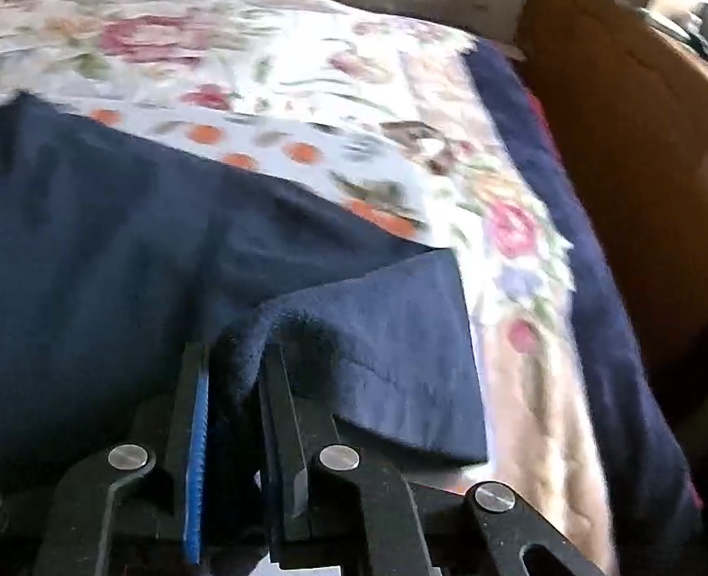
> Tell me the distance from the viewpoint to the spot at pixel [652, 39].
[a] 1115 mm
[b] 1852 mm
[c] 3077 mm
[a]
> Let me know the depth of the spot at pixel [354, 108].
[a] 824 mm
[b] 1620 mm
[a]
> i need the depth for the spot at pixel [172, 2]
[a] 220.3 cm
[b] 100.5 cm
[b]
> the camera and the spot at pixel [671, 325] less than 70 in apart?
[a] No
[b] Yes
[b]
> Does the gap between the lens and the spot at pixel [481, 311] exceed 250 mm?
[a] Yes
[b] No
[a]
